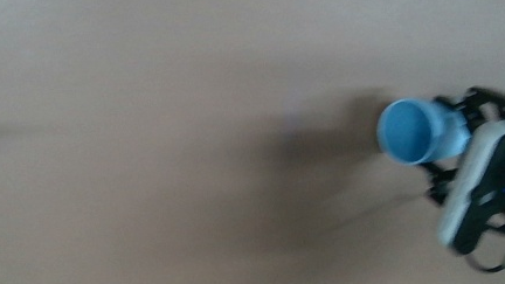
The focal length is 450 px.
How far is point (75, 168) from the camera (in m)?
0.55
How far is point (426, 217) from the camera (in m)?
0.67
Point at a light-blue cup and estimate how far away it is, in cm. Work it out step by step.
Pixel: (419, 130)
Edges: (423, 99), (423, 161)
Span in pixels = 161 - 99 = 62 px
Real span ≈ 6.9 cm
Distance = focal length * real span / span in pixels = 450 * 6.9 / 62 = 50.1 cm
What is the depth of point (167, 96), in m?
0.55
